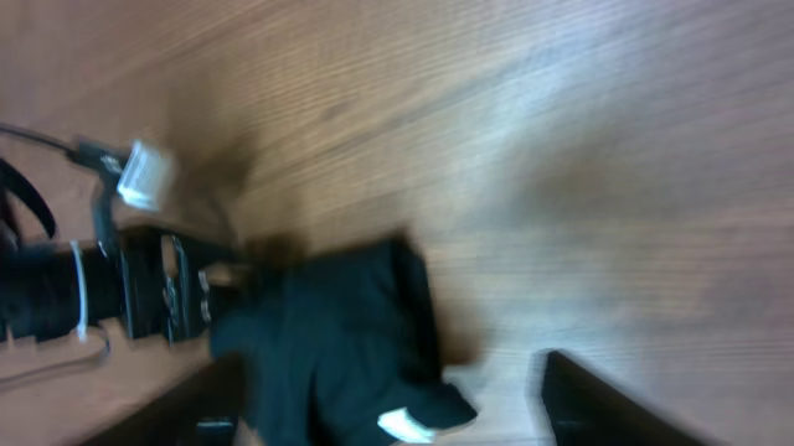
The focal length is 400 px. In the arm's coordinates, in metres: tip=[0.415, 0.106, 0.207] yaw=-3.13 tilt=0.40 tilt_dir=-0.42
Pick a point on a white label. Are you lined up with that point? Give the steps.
White label: at (403, 428)
Where the gripper would land: (502, 197)
Error right in the picture ~ -0.051 m
Error up in the picture ~ -0.167 m
Picture right, in the arm's axes = (cos(yaw), sin(yaw)) = (cos(-3.13), sin(-3.13)) = (-1.000, -0.012)
Picture up, in the arm's axes = (-sin(yaw), cos(yaw)) = (0.012, -1.000)
Move = error right * picture right + error up * picture up = -0.051 * (-1.000, -0.012) + (-0.167) * (0.012, -1.000) = (0.049, 0.168) m
Target = tip + move = (0.415, 0.106) + (0.049, 0.168) = (0.464, 0.274) m
Distance to move = sqrt(0.049**2 + 0.168**2) = 0.175 m
Lined up (within 0.02 m)? 0.175 >= 0.02, so no
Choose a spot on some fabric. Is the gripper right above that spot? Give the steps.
Fabric: at (331, 335)
Where the gripper would land: (502, 197)
Error right in the picture ~ -0.112 m
Error up in the picture ~ -0.107 m
Picture right, in the arm's axes = (cos(yaw), sin(yaw)) = (cos(-3.13), sin(-3.13)) = (-1.000, -0.012)
Picture up, in the arm's axes = (-sin(yaw), cos(yaw)) = (0.012, -1.000)
Move = error right * picture right + error up * picture up = -0.112 * (-1.000, -0.012) + (-0.107) * (0.012, -1.000) = (0.111, 0.108) m
Target = tip + move = (0.415, 0.106) + (0.111, 0.108) = (0.526, 0.214) m
Distance to move = sqrt(0.111**2 + 0.108**2) = 0.155 m
Lined up (within 0.02 m)? 0.155 >= 0.02, so no
